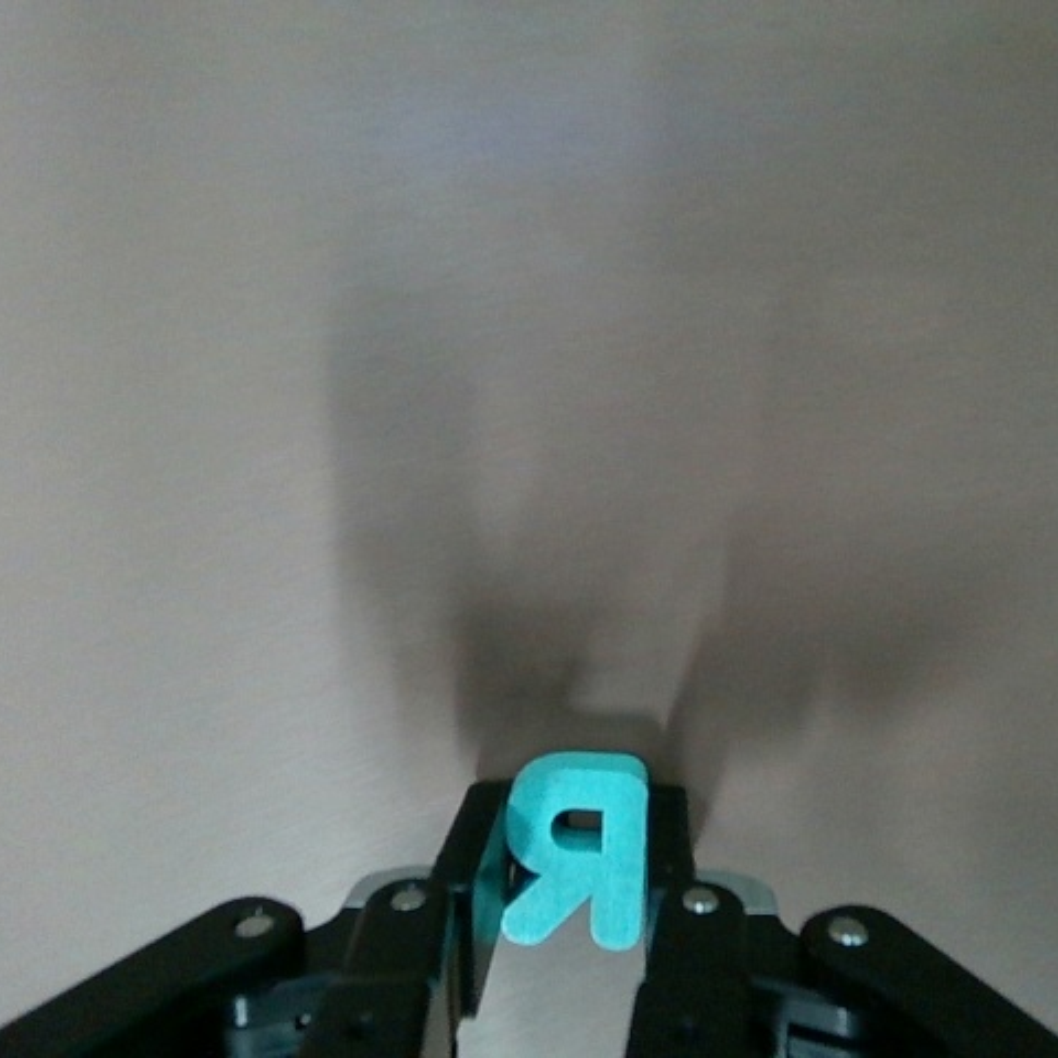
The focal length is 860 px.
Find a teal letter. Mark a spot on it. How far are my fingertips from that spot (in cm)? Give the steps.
Where the fingertips would meet: pixel (574, 861), depth: about 16.4 cm
Teal letter: pixel (580, 865), depth: about 14.5 cm
Ahead = object depth - fingertip depth = 14.5 - 16.4 = -1.9 cm
Right of the fingertips: about 0.2 cm
Down from the fingertips: about -0.7 cm
Distance = sqrt(ahead^2 + right^2 + down^2) = sqrt((-1.9)^2 + 0.2^2 + (-0.7)^2) = 2.0 cm
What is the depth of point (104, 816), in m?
0.16
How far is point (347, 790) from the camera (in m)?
0.16
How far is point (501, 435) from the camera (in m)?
0.15
